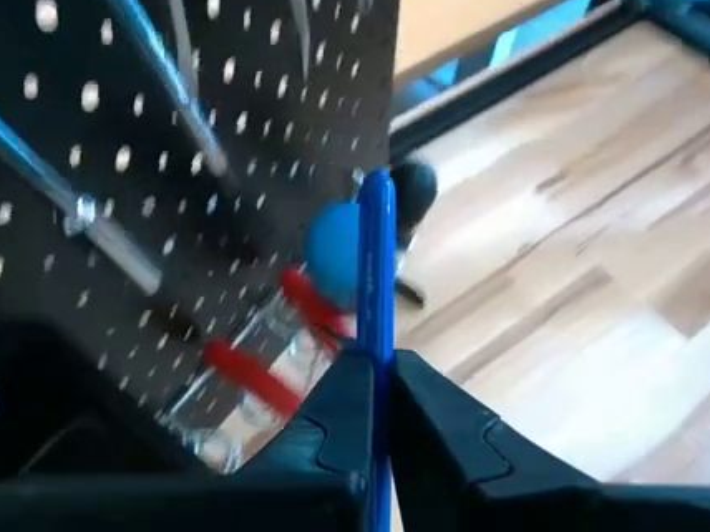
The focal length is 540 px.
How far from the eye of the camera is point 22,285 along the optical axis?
0.16m

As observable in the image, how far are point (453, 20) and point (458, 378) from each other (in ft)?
1.42

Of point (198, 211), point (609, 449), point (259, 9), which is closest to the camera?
point (259, 9)

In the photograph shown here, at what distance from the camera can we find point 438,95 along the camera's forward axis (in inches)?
21.90

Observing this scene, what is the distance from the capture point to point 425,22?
0.63 meters

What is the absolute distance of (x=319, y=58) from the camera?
0.784ft

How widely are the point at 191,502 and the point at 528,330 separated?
42.8 centimetres

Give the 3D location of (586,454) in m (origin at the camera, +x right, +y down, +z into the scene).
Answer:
(0.163, 0.134, 0.386)

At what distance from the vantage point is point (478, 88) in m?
0.56

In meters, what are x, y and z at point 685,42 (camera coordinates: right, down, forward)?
(0.359, -0.244, 0.615)

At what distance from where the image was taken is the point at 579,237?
1.581ft

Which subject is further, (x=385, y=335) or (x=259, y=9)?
(x=259, y=9)

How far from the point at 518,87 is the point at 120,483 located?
0.60 m

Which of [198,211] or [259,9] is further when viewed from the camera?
[198,211]

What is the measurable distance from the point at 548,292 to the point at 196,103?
0.35 metres

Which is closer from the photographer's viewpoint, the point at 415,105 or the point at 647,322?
the point at 647,322

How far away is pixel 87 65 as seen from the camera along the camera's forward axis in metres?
0.14

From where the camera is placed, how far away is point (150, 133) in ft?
0.58

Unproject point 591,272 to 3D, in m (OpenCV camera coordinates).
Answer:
(0.197, 0.006, 0.464)

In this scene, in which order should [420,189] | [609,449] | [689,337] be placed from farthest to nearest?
[689,337] → [609,449] → [420,189]

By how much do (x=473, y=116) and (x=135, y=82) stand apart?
0.45m

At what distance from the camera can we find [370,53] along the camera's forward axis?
27.2cm

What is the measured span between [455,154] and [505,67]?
0.431ft
